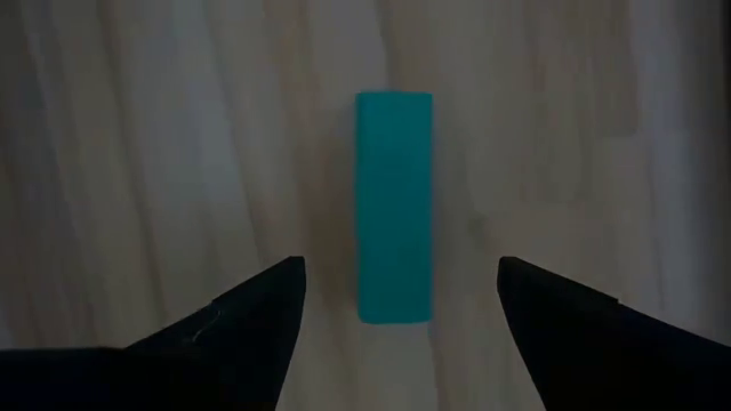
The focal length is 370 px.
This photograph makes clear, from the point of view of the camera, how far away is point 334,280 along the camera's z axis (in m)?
0.14

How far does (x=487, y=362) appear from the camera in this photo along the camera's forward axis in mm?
146

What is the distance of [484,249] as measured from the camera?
14.2cm

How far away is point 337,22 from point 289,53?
20 millimetres

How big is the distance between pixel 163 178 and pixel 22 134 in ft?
0.16

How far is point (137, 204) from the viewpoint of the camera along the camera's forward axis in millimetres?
129

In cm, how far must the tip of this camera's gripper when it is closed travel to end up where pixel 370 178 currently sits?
3.2

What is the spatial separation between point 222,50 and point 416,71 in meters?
0.07

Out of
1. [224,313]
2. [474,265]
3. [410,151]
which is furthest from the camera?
[474,265]

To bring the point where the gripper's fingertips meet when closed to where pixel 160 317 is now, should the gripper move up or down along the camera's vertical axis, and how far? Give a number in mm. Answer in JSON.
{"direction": "down", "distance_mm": 22}

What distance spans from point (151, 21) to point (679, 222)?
0.21 m

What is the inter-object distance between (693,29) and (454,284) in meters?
0.14

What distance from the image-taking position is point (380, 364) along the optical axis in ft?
0.47

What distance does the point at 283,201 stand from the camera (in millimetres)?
134

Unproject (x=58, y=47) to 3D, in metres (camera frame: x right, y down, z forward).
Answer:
(-0.104, -0.053, 0.123)

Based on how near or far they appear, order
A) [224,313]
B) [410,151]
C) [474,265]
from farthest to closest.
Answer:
[474,265] → [410,151] → [224,313]

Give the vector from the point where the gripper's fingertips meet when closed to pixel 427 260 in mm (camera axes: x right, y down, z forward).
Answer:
(9, -1, 15)

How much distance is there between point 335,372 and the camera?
0.461ft

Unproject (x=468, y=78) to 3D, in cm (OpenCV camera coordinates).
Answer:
(3.7, -4.8, 13.7)

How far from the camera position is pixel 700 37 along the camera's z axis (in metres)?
0.14

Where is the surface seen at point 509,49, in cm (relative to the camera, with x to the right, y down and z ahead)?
(5.3, -5.8, 13.7)

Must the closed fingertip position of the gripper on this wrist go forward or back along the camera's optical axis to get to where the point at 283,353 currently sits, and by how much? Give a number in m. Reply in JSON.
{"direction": "back", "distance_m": 0.021}

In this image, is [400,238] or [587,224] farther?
[587,224]

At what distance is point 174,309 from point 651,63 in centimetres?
20.3

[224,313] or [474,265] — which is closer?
[224,313]

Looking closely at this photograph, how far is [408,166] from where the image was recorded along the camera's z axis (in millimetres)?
122
